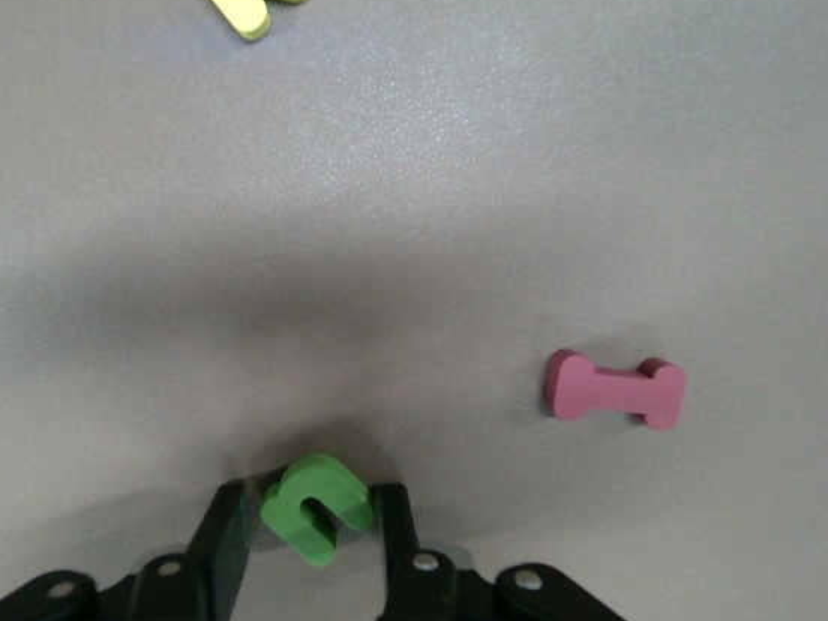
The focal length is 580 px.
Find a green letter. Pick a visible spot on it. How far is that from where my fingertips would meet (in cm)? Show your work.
Where the fingertips would meet: at (313, 515), depth ≈ 16.4 cm
Green letter: at (317, 476), depth ≈ 14.5 cm
Ahead = object depth − fingertip depth = 14.5 − 16.4 = -1.9 cm
Right of the fingertips ≈ 0.2 cm
Down from the fingertips ≈ -1.7 cm
Distance = √(ahead² + right² + down²) = √((-1.9)² + 0.2² + (-1.7)²) = 2.6 cm
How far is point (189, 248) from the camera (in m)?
0.143
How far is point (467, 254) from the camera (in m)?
0.143
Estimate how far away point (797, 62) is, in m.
0.136
